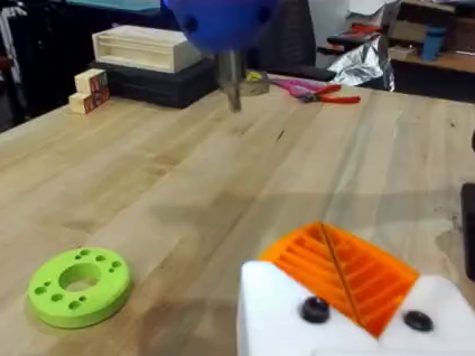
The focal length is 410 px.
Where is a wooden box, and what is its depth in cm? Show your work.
Position in the image: (152, 49)
Opposite edges: (93, 41), (202, 56)
Size in the image = √((202 - 93)² + (56 - 41)²) = 110 px
Physical size ≈ 22.0 cm
Distance = focal length · physical size / size in the image = 410 · 22.0 / 110 = 82.0 cm
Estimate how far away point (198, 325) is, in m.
0.35
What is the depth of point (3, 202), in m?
0.51
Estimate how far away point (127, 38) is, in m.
0.79
